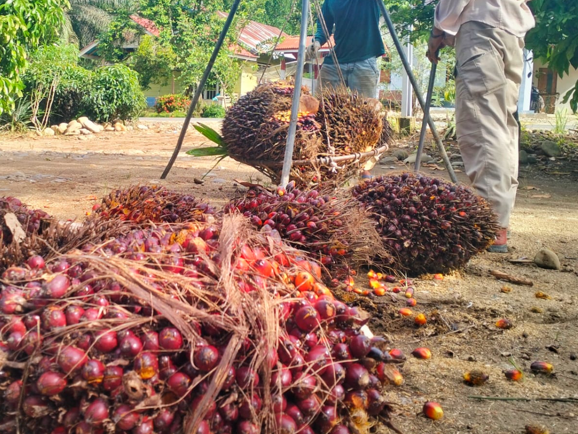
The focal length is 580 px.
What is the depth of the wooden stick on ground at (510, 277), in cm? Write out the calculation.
Edge pixels: (489, 271), (532, 285)
Physical span ≈ 24.3 cm
Apparent span = √((532 − 489)² + (285 − 271)²) = 45 px
Depth = focal length × physical span / apparent span = 580 × 24.3 / 45 = 313.2 cm
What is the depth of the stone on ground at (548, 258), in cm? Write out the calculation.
Edge pixels: (533, 260), (559, 260)
Physical span ≈ 15.0 cm
Apparent span = 559 − 533 = 26 px
Depth = focal length × physical span / apparent span = 580 × 15.0 / 26 = 334.6 cm
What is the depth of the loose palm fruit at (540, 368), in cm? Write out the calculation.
Edge pixels: (529, 366), (553, 368)
Physical span ≈ 8.4 cm
Apparent span = √((553 − 529)² + (368 − 366)²) = 24 px
Depth = focal length × physical span / apparent span = 580 × 8.4 / 24 = 203.0 cm
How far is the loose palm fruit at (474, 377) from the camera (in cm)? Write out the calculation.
Edge pixels: (463, 377), (489, 377)
Physical span ≈ 8.9 cm
Apparent span = 489 − 463 = 26 px
Depth = focal length × physical span / apparent span = 580 × 8.9 / 26 = 198.5 cm
